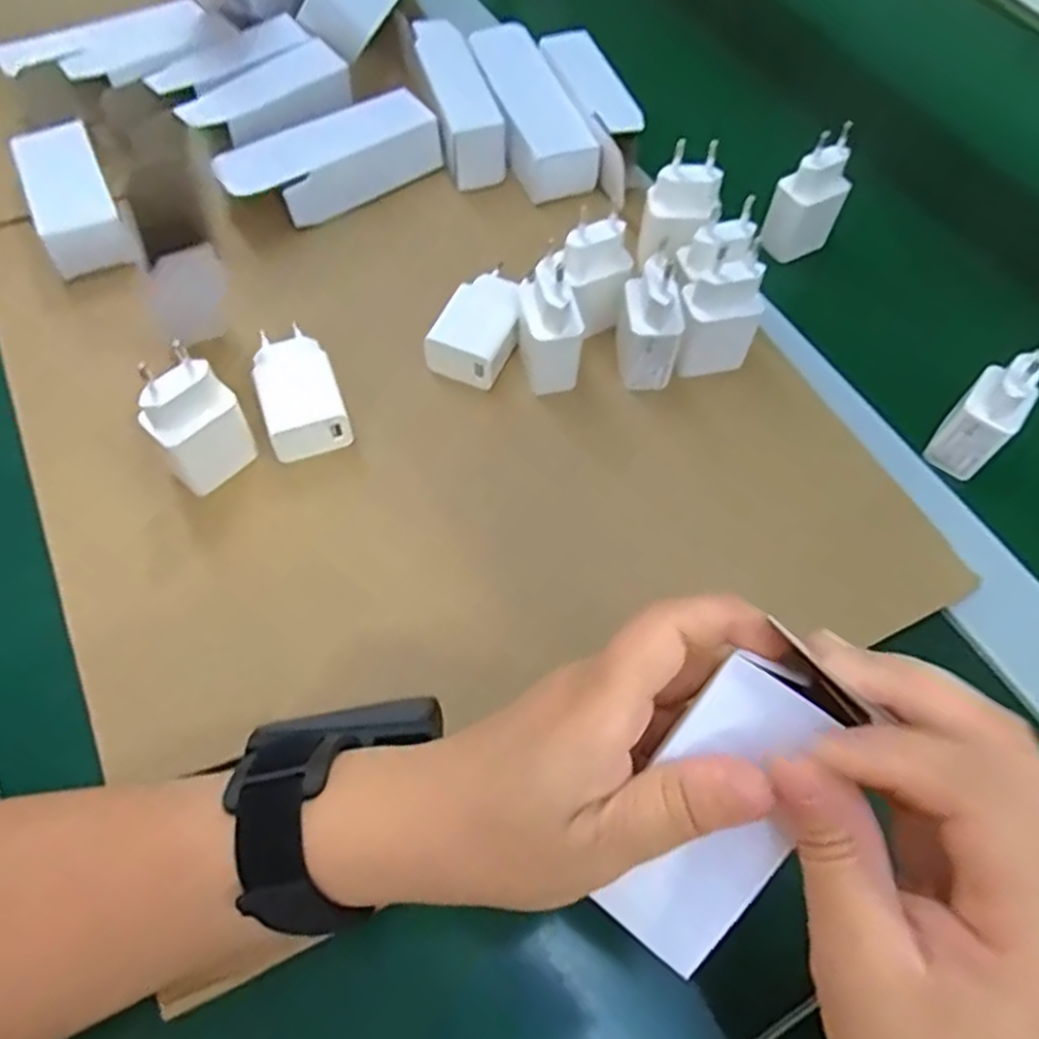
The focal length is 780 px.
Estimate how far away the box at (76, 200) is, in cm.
45.5
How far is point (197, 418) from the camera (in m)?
0.353
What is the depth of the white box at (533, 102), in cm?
50.8
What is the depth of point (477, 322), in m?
0.415
